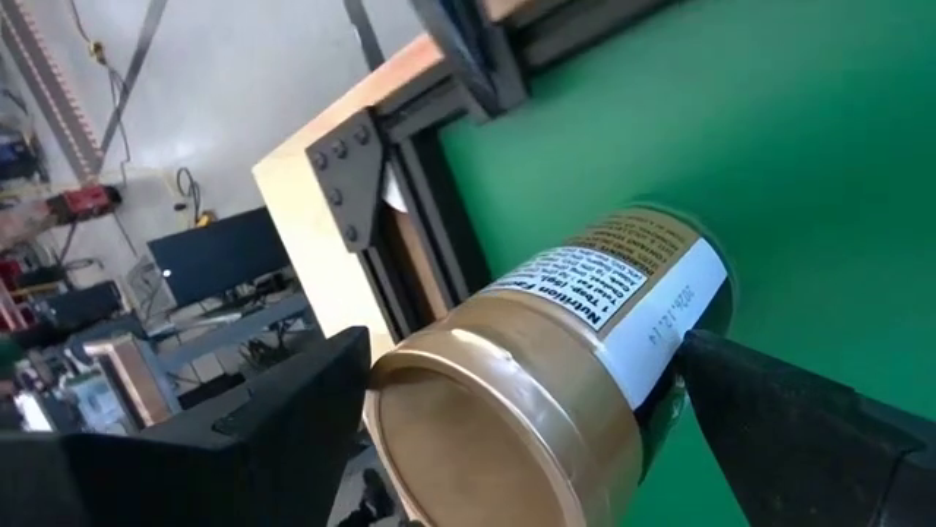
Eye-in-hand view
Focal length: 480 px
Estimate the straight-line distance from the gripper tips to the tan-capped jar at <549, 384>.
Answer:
About 0.024 meters.
